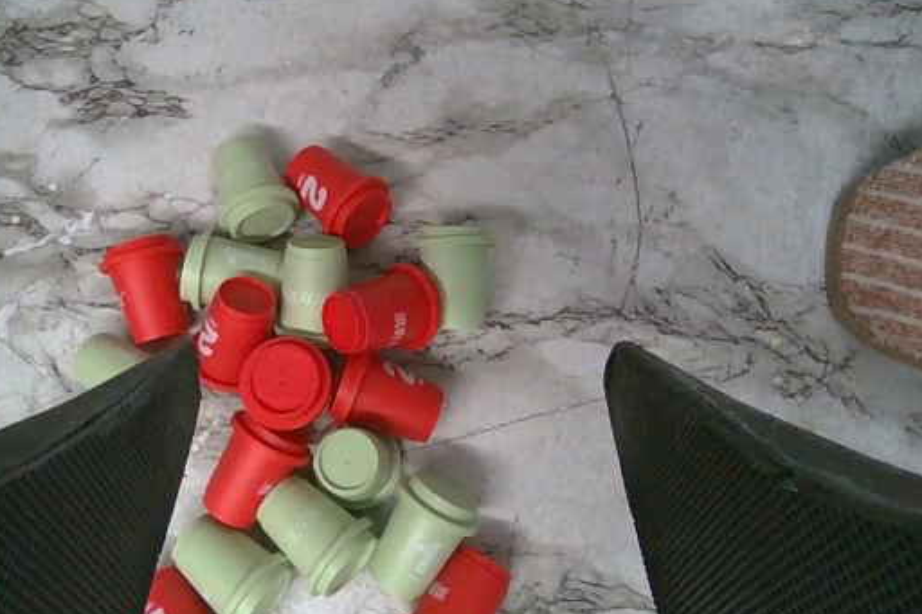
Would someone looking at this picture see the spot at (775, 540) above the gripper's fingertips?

No.

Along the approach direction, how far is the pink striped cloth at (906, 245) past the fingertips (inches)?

That'd be 4.7in.

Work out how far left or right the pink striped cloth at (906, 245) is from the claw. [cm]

About 21.3cm right, I think.

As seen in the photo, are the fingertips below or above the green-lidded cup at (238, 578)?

The fingertips appear above the green-lidded cup at (238, 578) in the photo.

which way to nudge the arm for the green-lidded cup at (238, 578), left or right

Easy: left.

